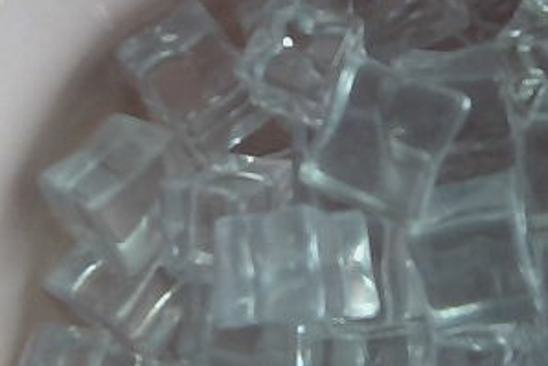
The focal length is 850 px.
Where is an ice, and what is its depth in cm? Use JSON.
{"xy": [293, 263], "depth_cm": 15.0}
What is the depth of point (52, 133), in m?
0.166
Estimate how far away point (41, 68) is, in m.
0.144
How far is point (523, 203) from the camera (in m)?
0.158
